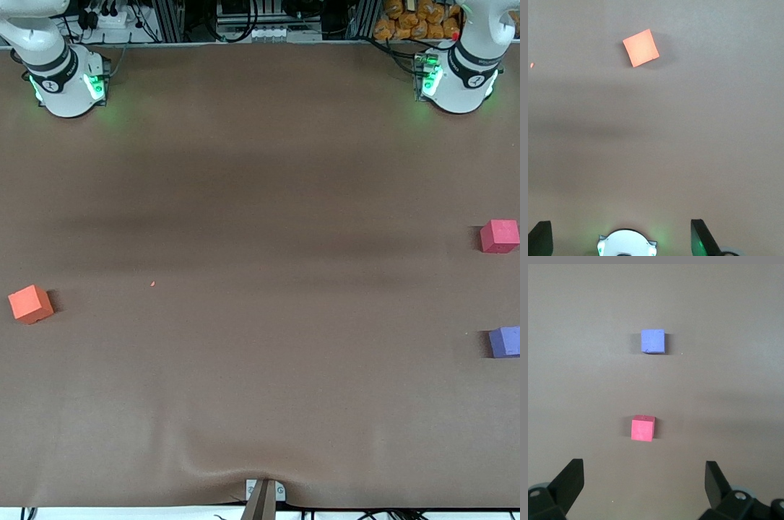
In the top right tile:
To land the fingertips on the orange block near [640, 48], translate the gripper 22mm to the right, 210mm up and 370mm forward.
